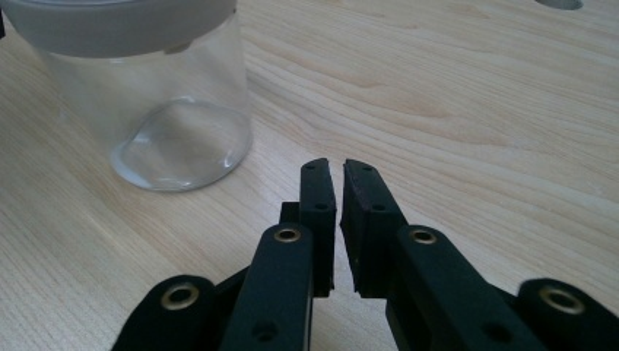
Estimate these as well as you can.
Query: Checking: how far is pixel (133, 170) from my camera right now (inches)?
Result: 5.9 inches.
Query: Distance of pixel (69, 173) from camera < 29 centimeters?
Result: Yes.
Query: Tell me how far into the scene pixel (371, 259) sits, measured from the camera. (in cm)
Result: 7.6 centimeters.
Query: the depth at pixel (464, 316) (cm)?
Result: 4.8 centimeters.
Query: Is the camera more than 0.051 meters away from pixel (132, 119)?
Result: Yes.
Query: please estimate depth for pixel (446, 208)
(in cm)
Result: 16.0 centimeters.
